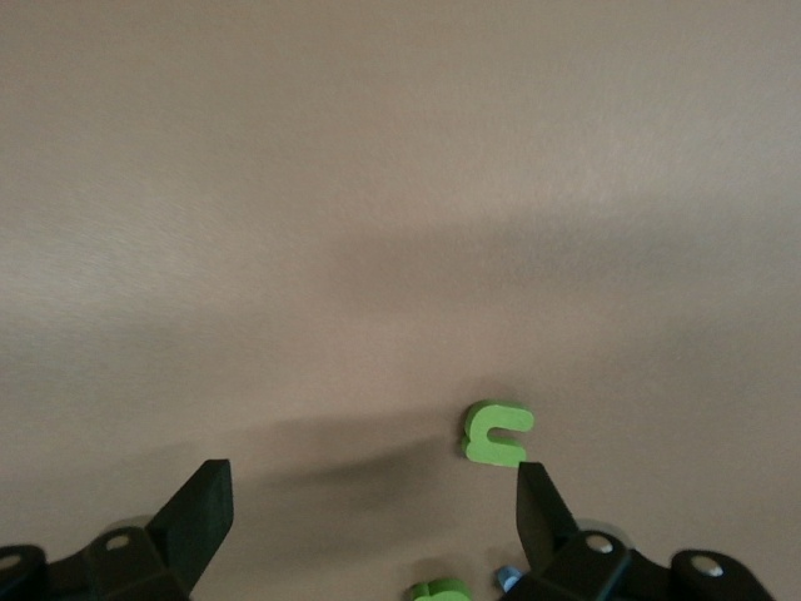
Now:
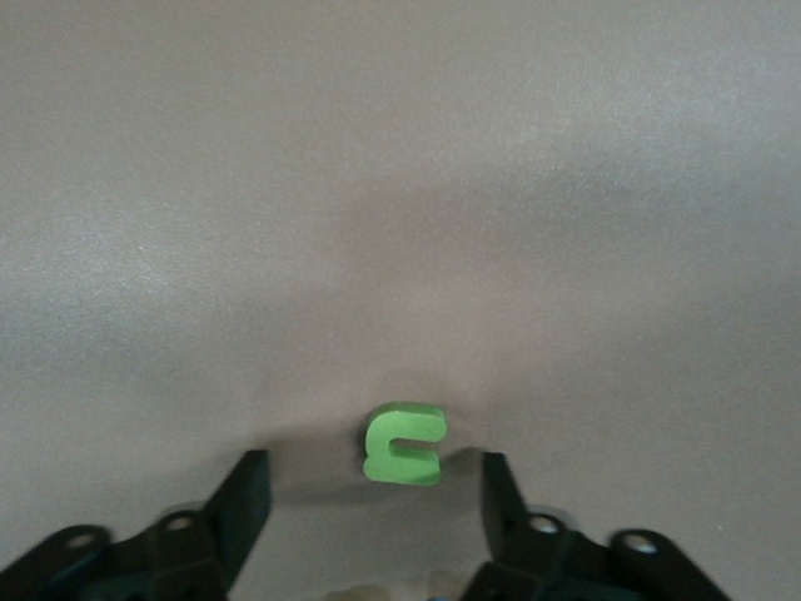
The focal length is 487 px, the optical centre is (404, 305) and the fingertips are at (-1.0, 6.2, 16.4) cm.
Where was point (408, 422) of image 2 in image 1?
[505, 414]
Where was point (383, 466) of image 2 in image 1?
[482, 450]
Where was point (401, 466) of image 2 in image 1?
[497, 450]
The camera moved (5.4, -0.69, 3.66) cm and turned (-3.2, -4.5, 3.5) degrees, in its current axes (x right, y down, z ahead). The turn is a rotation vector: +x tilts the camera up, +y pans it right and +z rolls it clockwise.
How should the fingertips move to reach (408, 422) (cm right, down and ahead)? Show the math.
Match in image 1: (505, 414)
Lens distortion: small
Corrected for the turn = (505, 414) rotated by (3.2, 4.5, -3.5) degrees = (550, 380)
Parallax in x = 550 − 408 = 142 px
Pixels from centre = 550 − 404 = 146 px
Depth = (focal length × move right − pixels from centre × move ahead) / parallax = (487 × 5.4 − 146 × 3.66) / 142 = (2629.8 − 534.36) / 142 = 2095.44 / 142 = 14.8 cm
Right of the camera = (x − centre x) × depth / focal length = (408 − 404) × 14.8 / 487 = 0.1 cm
Down from the camera = (y − centre y) × depth / focal length = (422 − 305) × 14.8 / 487 = 3.6 cm
Offset = (right, down, depth) − fingertips = (0.1, 3.6, 14.8) − (-1.0, 6.2, 16.4) = (1.1, -2.6, -1.6) cm
Between the fingers? no
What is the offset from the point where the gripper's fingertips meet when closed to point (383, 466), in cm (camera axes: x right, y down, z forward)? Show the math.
Match in image 1: (482, 450)
Lens distortion: small
Corrected for the turn = (482, 450) rotated by (3.2, 4.5, -3.5) degrees = (528, 417)
Parallax in x = 528 − 383 = 145 px
Pixels from centre = 528 − 404 = 124 px
Depth = (focal length × move right − pixels from centre × move ahead) / parallax = (487 × 5.4 − 124 × 3.66) / 145 = (2629.8 − 453.84) / 145 = 2175.96 / 145 = 15.0 cm
Right of the camera = (x − centre x) × depth / focal length = (383 − 404) × 15.0 / 487 = -0.6 cm
Down from the camera = (y − centre y) × depth / focal length = (466 − 305) × 15.0 / 487 = 5.0 cm
Offset = (right, down, depth) − fingertips = (-0.6, 5.0, 15.0) − (-1.0, 6.2, 16.4) = (0.4, -1.2, -1.4) cm
Between the fingers? maybe
